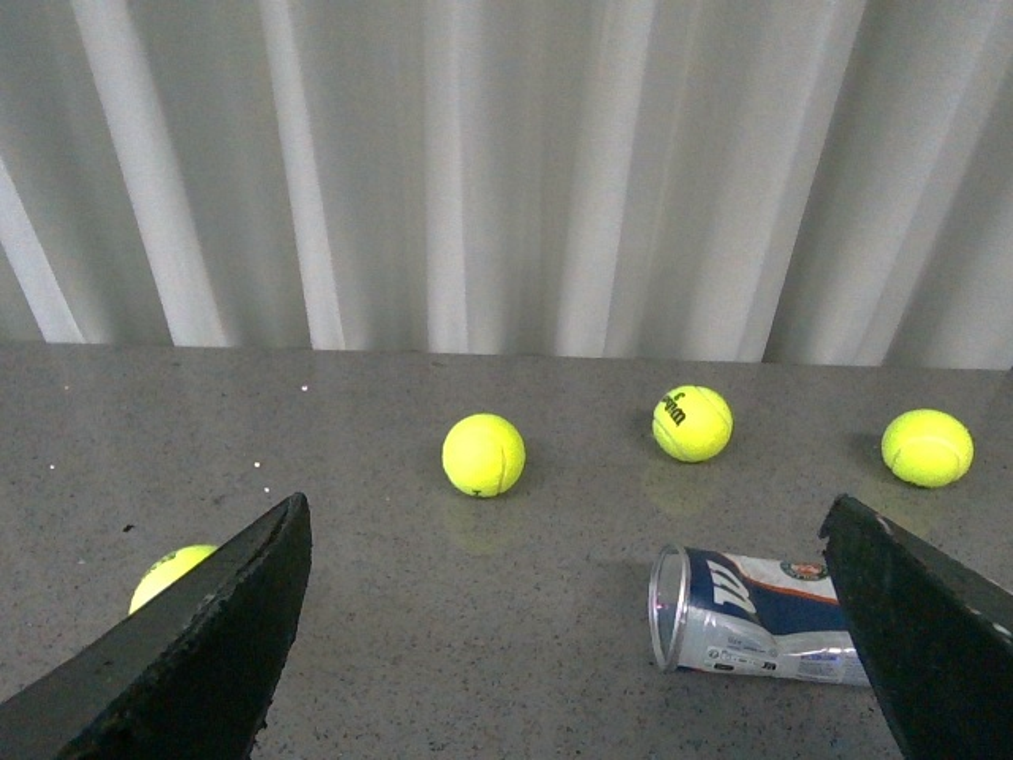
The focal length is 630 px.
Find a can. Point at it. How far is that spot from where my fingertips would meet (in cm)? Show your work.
Where the fingertips would meet: at (561, 522), depth ≈ 10.2 cm
Can: at (760, 613), depth ≈ 36.8 cm
Forward = object depth - fingertip depth = 36.8 - 10.2 = 26.6 cm
Right of the fingertips ≈ 14.0 cm
Down from the fingertips ≈ 11.0 cm
Straight-line distance = √(forward² + right² + down²) = √(26.6² + 14.0² + 11.0²) = 32.0 cm
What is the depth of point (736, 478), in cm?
56.0
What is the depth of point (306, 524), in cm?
10.1
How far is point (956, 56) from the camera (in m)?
0.564
